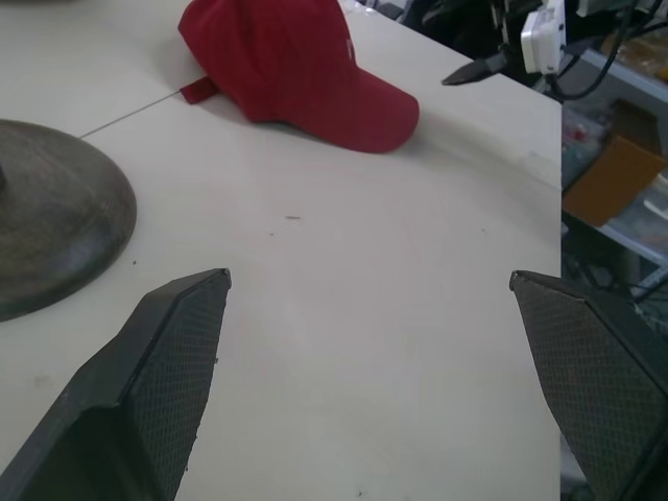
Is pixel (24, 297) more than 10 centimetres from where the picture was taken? Yes.
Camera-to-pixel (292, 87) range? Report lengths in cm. 36
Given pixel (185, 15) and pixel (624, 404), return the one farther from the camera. pixel (185, 15)
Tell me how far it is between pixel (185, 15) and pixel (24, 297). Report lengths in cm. 31
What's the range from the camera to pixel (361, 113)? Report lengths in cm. 40
